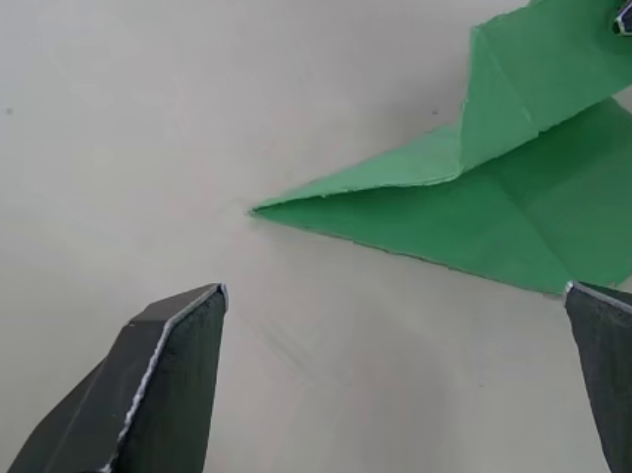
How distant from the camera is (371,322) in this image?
163 millimetres

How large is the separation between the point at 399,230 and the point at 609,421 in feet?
0.351

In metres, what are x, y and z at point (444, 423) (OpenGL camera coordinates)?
(0.033, -0.048, -0.146)

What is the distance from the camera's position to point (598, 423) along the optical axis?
84mm

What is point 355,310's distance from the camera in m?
0.164

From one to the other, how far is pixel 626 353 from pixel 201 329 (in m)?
0.059

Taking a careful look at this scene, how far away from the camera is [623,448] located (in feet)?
0.245

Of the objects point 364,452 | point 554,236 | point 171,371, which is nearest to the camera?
point 171,371

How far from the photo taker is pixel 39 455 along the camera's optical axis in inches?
2.33

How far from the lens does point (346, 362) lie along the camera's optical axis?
0.154 meters

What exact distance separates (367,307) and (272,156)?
0.065 meters

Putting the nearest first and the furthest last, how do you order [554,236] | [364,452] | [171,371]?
[171,371] < [364,452] < [554,236]

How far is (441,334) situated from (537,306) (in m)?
0.035

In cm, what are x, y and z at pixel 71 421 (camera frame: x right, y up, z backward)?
(-2.6, -2.0, -6.2)

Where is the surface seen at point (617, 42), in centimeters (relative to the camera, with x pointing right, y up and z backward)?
(9.7, 6.3, -18.4)

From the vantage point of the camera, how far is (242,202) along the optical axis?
185 mm

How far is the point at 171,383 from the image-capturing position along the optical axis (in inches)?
2.77

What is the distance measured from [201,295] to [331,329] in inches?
2.91

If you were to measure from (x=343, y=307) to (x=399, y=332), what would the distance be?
0.017 metres

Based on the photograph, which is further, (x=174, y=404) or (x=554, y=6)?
(x=554, y=6)

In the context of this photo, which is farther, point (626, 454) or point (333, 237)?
point (333, 237)

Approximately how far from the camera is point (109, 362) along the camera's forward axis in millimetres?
69
